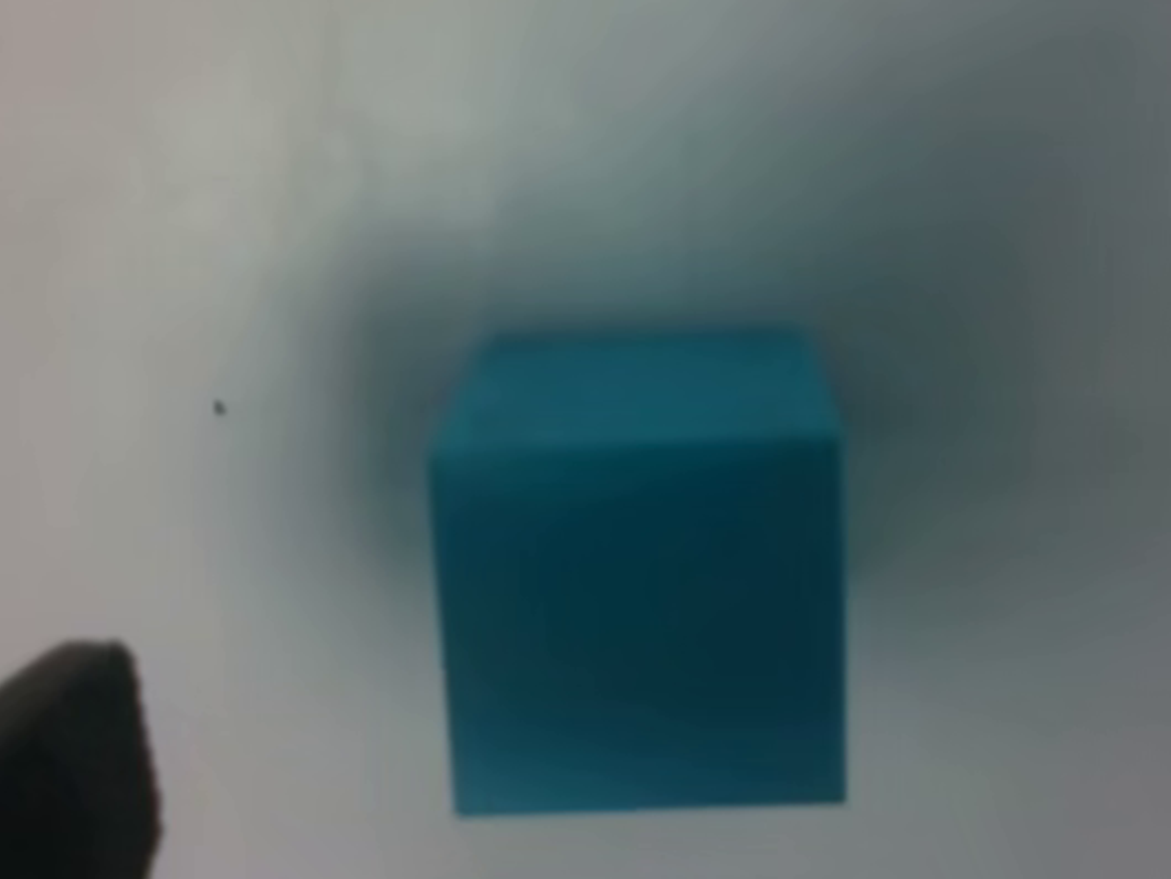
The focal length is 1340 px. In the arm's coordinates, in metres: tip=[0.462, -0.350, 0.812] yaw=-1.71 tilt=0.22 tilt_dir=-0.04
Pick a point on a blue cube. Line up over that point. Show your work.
Blue cube: at (641, 570)
Going straight down, the gripper lands at: (666, 655)
Offset right in the picture ≈ -0.002 m
Offset up in the picture ≈ 0.009 m
Picture right, in the arm's axes = (cos(yaw), sin(yaw)) = (cos(-1.71), sin(-1.71)) = (-0.139, -0.990)
Picture up, in the arm's axes = (-sin(yaw), cos(yaw)) = (0.990, -0.139)
Move = offset right * picture right + offset up * picture up = -0.002 * (-0.139, -0.990) + 0.009 * (0.990, -0.139) = (0.009, 0.001) m
Goal = tip + move = (0.462, -0.350) + (0.009, 0.001) = (0.471, -0.349) m
Distance to move = sqrt(0.009^2 + 0.001^2) = 0.009 m
Already lined up (within 0.02 m)? 0.009 < 0.02, so yes
